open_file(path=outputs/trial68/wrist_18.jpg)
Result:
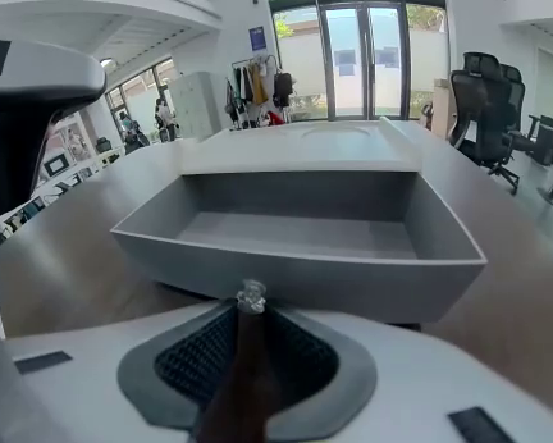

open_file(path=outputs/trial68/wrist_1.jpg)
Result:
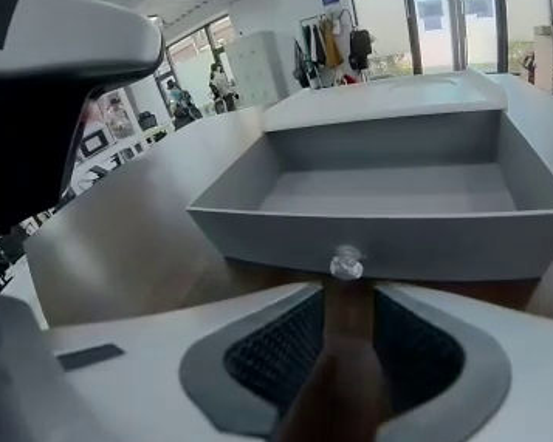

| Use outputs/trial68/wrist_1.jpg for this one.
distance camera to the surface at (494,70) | 2.3m |
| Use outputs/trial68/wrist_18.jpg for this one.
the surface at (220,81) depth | 3.5m |
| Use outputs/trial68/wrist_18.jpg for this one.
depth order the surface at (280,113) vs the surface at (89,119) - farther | the surface at (89,119) |
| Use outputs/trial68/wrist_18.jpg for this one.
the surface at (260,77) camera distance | 3.1m |
